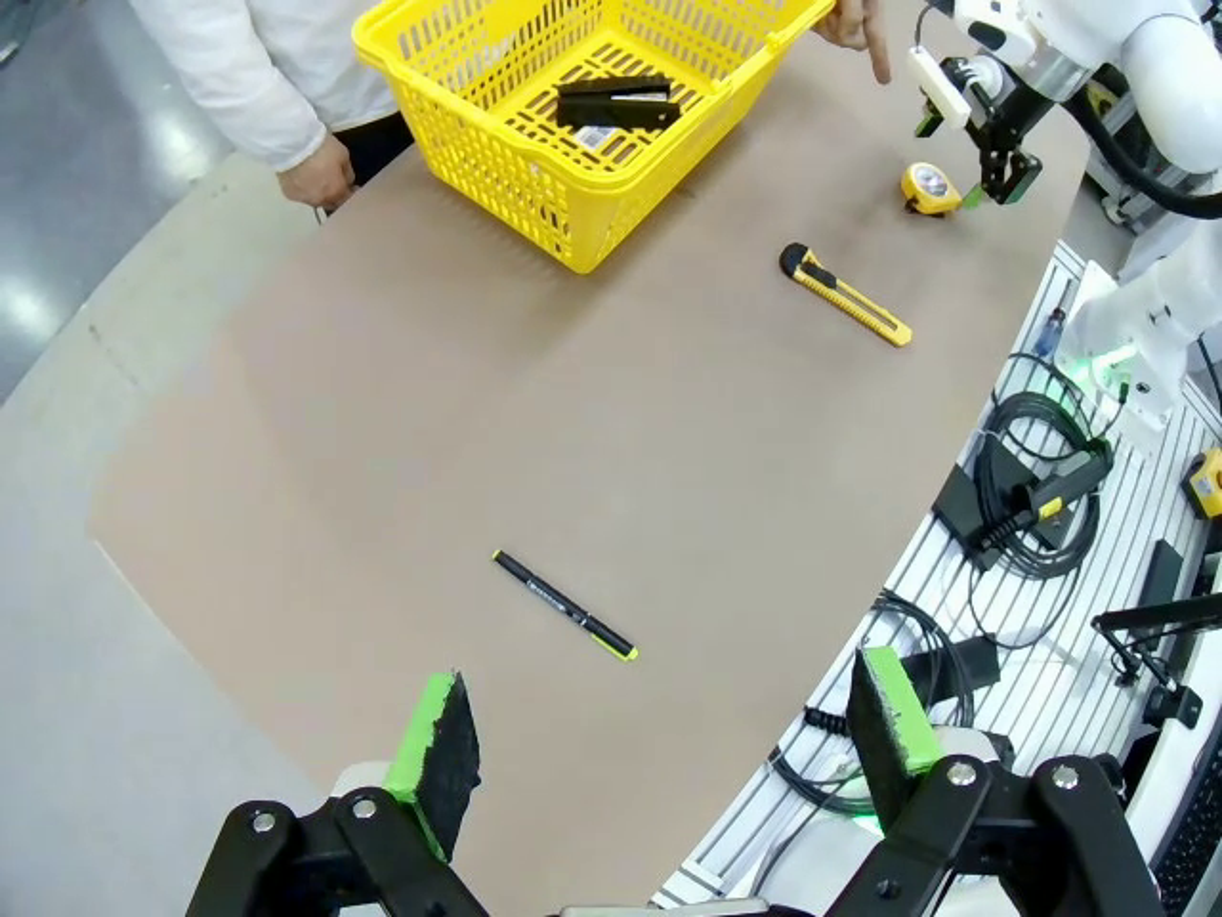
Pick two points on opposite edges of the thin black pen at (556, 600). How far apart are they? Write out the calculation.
True size ≈ 13.5 cm
Opposite edges: (493, 554), (635, 658)
Apparent size = √((635 − 493)² + (658 − 554)²) = 176 px
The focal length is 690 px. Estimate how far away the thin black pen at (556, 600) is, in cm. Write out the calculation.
Distance = focal length × true size ÷ apparent size = 690 × 13.5 ÷ 176 = 52.9 cm
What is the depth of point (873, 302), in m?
0.618
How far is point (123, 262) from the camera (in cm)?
150.7
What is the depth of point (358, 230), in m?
0.583
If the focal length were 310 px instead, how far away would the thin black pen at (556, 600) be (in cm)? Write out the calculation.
Distance = focal length × true size ÷ apparent size = 310 × 13.5 ÷ 176 = 23.8 cm
